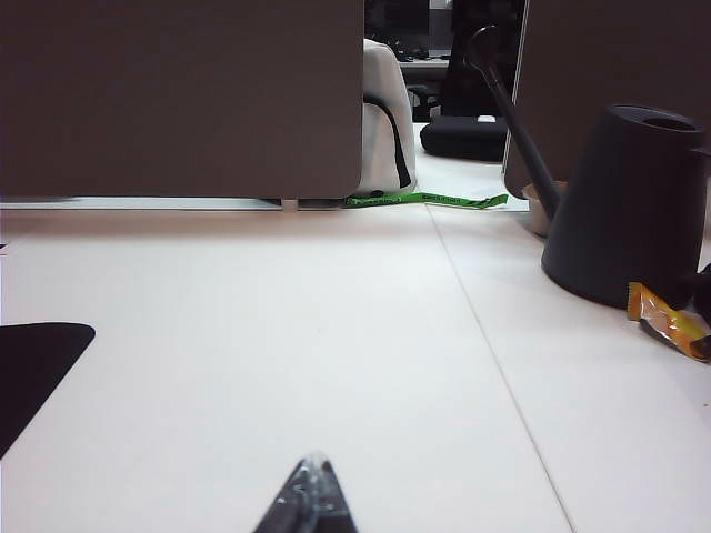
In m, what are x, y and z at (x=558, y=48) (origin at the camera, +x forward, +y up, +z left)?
(0.638, 0.272, -0.247)

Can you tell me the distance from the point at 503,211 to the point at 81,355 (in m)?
0.57

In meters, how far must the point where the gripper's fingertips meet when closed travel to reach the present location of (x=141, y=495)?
0.24

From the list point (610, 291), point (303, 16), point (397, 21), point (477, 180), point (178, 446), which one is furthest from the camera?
point (397, 21)

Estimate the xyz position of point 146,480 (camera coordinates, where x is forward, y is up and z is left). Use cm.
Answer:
(29.8, -12.6, 12.7)

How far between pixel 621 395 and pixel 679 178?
206 mm

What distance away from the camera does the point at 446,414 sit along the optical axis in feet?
1.16

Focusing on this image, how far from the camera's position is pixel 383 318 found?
1.530 feet

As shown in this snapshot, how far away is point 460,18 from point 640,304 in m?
2.76

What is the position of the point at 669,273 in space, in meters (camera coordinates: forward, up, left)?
(0.469, -0.008, -0.284)

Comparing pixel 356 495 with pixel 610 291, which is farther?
pixel 610 291

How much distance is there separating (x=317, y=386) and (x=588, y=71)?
536 millimetres

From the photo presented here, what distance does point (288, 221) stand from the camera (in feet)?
2.24

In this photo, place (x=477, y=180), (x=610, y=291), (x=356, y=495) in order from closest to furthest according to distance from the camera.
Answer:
(x=356, y=495) < (x=610, y=291) < (x=477, y=180)

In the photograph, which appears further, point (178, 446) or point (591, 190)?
point (591, 190)

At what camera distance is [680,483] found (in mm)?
302

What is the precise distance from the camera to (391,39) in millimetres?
3591

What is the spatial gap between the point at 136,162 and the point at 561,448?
2.014 ft

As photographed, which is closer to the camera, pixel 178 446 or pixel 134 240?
pixel 178 446

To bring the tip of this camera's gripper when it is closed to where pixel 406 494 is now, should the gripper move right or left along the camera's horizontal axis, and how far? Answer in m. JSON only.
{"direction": "right", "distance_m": 0.034}

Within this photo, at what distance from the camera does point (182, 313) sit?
1.532ft

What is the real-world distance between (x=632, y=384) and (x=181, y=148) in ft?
1.92

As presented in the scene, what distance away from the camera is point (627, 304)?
0.48 metres

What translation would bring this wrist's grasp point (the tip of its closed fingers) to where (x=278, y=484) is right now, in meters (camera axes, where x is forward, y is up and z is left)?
(0.201, -0.091, 0.040)

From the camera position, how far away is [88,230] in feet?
2.10

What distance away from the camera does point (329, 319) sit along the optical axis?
0.46 m

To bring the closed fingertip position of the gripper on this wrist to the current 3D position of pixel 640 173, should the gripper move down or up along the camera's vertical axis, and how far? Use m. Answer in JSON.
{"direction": "up", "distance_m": 0.119}
